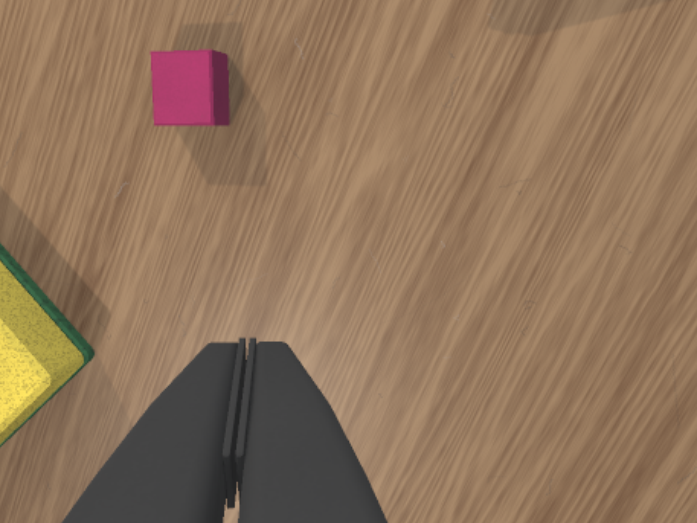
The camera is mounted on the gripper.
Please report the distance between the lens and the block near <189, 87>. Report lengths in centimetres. about 20.0 centimetres
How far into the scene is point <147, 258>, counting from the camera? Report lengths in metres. about 0.232 metres
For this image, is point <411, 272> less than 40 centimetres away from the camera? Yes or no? yes
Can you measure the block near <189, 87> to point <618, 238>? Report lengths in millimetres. about 142 millimetres
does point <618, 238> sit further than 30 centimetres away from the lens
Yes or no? no
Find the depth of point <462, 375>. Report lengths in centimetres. about 22.0 centimetres
